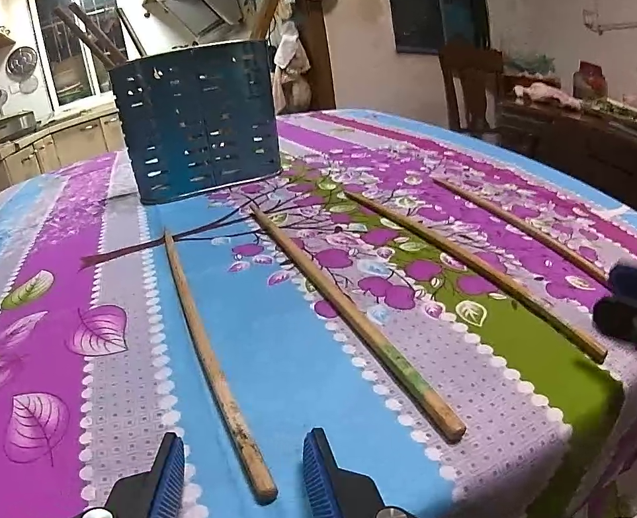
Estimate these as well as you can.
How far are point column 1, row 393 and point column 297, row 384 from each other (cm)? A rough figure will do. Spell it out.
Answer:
fifteen centimetres
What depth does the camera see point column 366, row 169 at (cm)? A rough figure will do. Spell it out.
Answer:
forty-two centimetres
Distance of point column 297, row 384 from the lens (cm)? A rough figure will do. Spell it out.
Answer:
fifteen centimetres
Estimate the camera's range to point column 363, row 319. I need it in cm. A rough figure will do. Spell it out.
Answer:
eighteen centimetres
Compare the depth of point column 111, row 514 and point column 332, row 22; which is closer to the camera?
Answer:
point column 111, row 514
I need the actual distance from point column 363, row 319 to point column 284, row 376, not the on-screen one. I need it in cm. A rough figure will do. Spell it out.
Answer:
five centimetres
